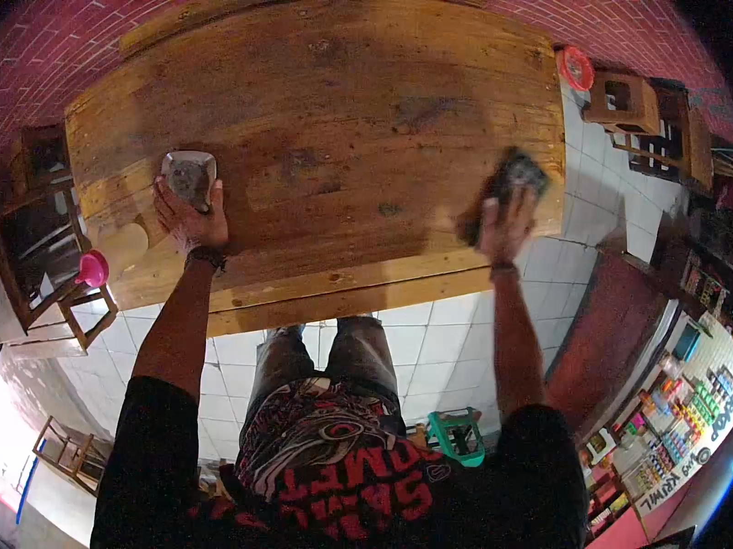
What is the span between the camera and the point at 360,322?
91.9 cm

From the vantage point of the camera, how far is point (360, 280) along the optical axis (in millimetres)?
807

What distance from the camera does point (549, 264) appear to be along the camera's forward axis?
5.074 feet

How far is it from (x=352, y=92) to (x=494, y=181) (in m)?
0.32

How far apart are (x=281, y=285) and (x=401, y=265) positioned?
0.35 metres

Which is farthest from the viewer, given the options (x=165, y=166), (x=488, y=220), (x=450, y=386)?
(x=450, y=386)

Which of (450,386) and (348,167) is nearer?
(348,167)

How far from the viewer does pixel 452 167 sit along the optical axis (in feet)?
1.57

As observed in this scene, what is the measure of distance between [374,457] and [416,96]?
54.8cm

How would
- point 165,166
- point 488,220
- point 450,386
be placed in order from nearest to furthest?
point 165,166 < point 488,220 < point 450,386

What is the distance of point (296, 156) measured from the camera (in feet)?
1.40

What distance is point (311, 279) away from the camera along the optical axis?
0.78 meters

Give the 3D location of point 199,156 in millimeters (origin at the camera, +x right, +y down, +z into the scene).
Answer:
(-275, -202, 381)

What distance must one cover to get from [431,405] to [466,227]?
1.79 m

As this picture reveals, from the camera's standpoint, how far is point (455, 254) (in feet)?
2.67

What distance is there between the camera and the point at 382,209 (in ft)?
1.61

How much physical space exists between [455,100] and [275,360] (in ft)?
2.52

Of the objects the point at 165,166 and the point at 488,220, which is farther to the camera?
the point at 488,220

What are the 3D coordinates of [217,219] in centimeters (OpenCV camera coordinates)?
(-25.1, -9.7, 42.3)

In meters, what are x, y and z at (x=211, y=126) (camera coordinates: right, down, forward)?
(-0.252, -0.253, 0.370)

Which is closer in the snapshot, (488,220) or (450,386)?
(488,220)

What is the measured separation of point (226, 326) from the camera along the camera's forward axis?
804 mm

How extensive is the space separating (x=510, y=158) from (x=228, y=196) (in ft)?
1.78
